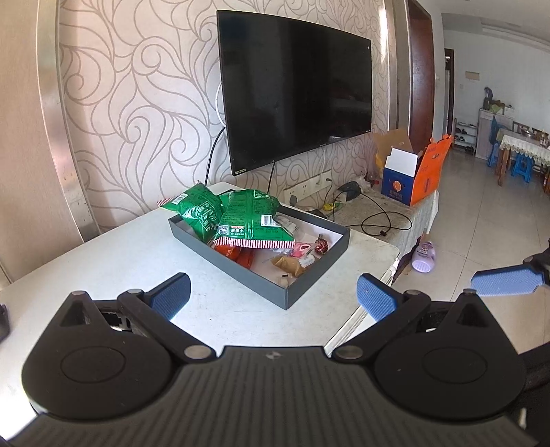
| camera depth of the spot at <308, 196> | 126 cm |
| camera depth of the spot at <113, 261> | 43 cm |
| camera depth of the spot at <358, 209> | 131 cm |
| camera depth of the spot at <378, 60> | 137 cm |
